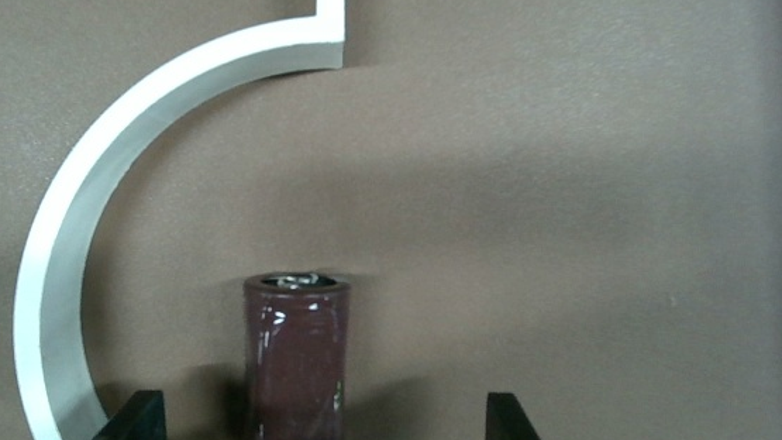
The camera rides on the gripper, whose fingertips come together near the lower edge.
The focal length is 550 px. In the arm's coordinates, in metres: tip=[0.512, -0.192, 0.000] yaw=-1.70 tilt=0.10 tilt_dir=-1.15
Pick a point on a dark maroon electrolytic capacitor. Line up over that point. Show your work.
Dark maroon electrolytic capacitor: at (298, 394)
Spot straight below the gripper: (325, 422)
Error right in the picture ≈ -0.007 m
Error up in the picture ≈ 0.016 m
Picture right, in the arm's axes = (cos(yaw), sin(yaw)) = (cos(-1.70), sin(-1.70)) = (-0.129, -0.992)
Picture up, in the arm's axes = (-sin(yaw), cos(yaw)) = (0.992, -0.129)
Move = error right × picture right + error up × picture up = -0.007 × (-0.129, -0.992) + 0.016 × (0.992, -0.129) = (0.017, 0.005) m
Goal = tip + move = (0.512, -0.192) + (0.017, 0.005) = (0.529, -0.187) m
Length of the move = √(0.017² + 0.005²) = 0.018 m
Lined up before moving (within 0.02 m)? 0.018 < 0.02, so yes
